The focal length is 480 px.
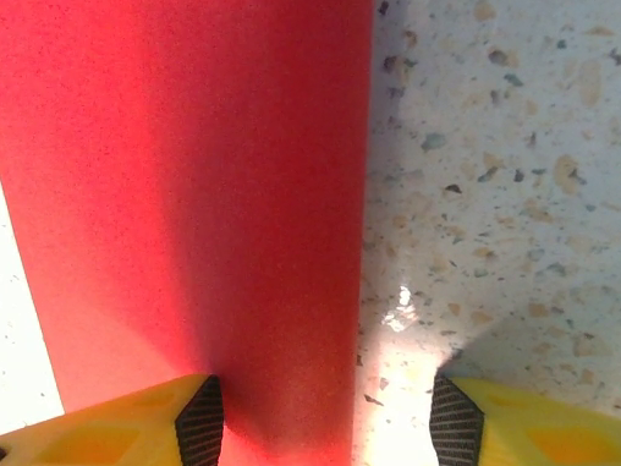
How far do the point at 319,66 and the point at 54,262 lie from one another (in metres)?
0.084

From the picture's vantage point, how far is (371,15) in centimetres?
6.9

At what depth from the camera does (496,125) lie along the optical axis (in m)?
0.069

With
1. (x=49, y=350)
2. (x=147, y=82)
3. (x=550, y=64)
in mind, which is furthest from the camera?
(x=49, y=350)

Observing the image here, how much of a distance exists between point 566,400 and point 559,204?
37 millimetres

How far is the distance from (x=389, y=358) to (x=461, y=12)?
6.2 cm

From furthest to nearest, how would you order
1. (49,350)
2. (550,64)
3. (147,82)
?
(49,350), (147,82), (550,64)

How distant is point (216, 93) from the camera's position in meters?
0.080

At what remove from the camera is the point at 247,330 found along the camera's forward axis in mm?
96

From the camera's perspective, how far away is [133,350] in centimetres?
11.7

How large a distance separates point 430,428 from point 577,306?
3.9 cm

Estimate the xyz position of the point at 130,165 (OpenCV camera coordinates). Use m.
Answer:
(-0.035, -0.013, 0.094)

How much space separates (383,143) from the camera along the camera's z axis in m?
0.076

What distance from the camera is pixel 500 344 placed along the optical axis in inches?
3.27

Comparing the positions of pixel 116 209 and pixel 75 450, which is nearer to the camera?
pixel 75 450

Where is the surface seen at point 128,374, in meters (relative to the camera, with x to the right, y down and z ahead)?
(-0.045, 0.035, 0.121)

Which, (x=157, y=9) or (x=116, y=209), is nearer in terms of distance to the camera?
(x=157, y=9)

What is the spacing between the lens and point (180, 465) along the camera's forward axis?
7.2cm

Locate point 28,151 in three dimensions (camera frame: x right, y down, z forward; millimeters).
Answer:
(-62, -18, 105)

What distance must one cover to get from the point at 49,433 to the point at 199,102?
2.18 inches

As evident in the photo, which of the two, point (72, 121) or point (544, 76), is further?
point (72, 121)

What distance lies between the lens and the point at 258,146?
80 mm
